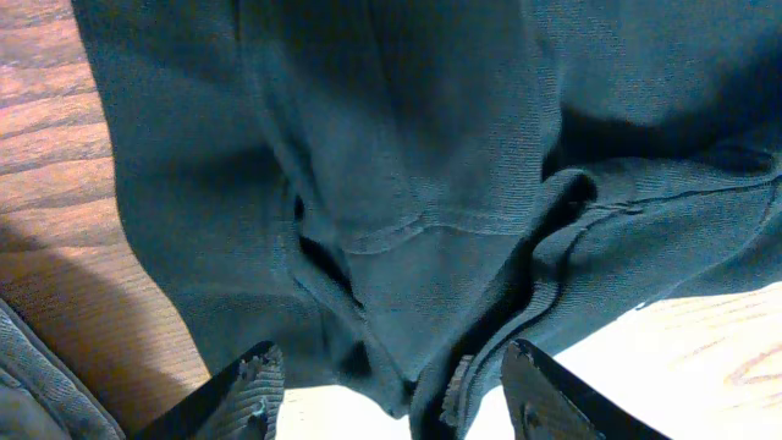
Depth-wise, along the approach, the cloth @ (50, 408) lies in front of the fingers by 0.054 m.
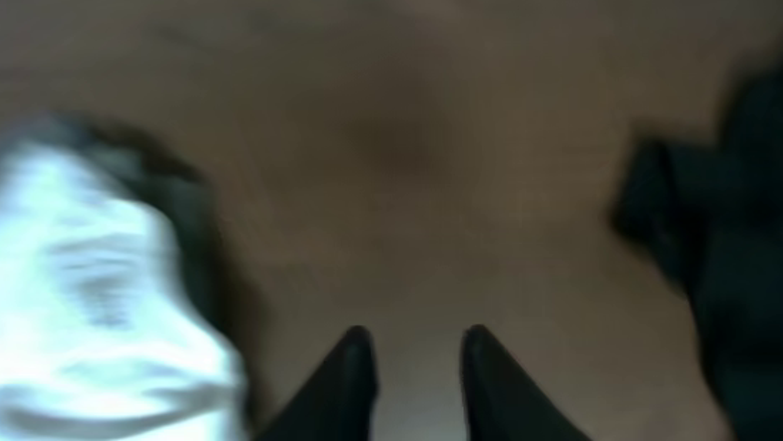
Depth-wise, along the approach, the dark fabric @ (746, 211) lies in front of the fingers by 0.283 m.
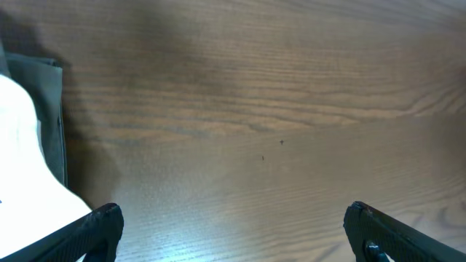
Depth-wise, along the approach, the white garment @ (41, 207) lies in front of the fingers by 0.052 m.
